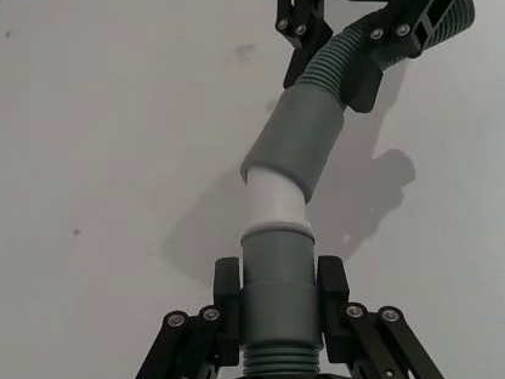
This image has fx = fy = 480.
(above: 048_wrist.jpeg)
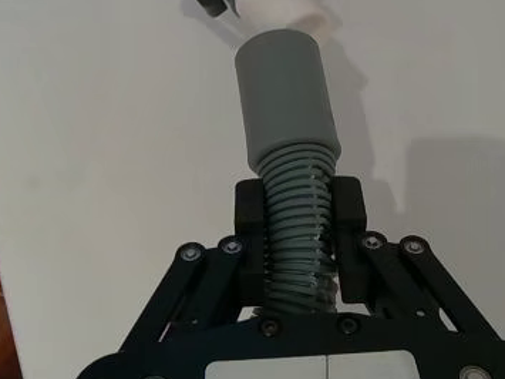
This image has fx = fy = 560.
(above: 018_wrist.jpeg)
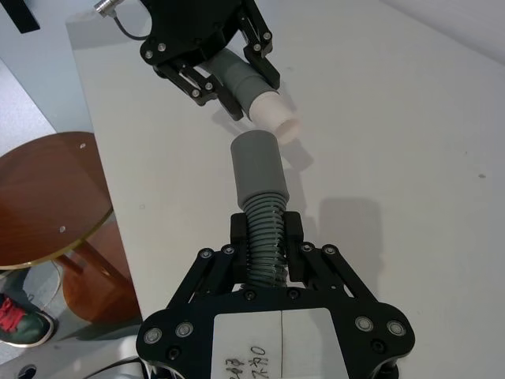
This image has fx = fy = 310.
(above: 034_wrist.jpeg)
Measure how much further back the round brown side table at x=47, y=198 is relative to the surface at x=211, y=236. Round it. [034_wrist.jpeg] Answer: 40 centimetres.
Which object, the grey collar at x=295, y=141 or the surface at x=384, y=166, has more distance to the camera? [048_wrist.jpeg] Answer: The surface at x=384, y=166.
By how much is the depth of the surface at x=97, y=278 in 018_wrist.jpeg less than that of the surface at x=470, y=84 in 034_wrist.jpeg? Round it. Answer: 7 centimetres.
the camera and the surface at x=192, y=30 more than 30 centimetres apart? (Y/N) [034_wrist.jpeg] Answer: N.
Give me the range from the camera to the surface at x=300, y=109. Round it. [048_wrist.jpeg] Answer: 17 centimetres.
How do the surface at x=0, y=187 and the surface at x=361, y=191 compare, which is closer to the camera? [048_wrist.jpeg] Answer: The surface at x=361, y=191.
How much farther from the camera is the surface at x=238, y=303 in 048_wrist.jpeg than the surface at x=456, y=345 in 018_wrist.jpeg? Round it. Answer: 3 centimetres.
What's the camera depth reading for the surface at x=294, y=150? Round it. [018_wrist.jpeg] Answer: 17 centimetres.
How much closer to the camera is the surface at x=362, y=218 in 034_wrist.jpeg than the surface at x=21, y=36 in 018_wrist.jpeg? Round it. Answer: 8 centimetres.
